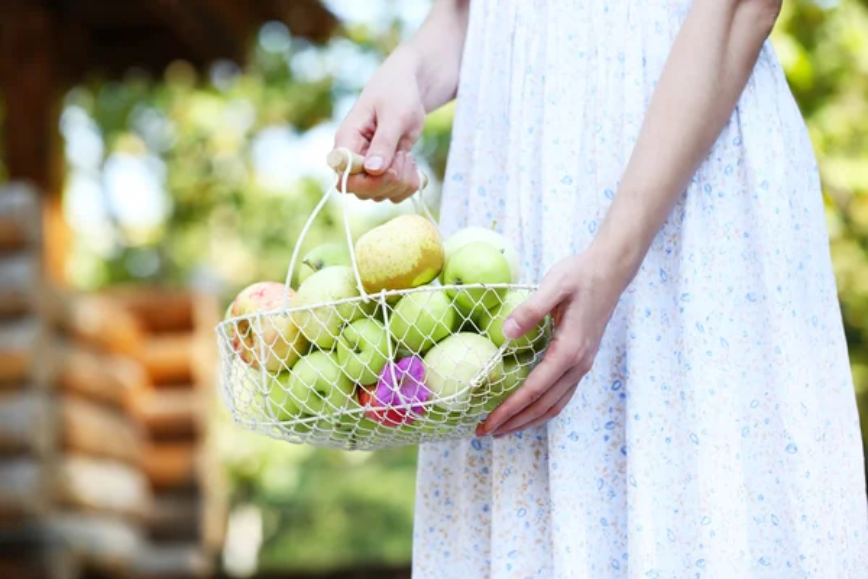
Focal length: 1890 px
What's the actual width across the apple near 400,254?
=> I'd put it at 0.08 metres.
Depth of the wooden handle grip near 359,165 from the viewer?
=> Its depth is about 1.81 metres.
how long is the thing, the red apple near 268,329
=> About 0.08 metres, I think.
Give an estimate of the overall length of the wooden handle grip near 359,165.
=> Looks like 0.10 metres.
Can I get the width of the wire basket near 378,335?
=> The wire basket near 378,335: about 0.29 metres.
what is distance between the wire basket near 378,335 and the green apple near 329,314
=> ~0.05 metres
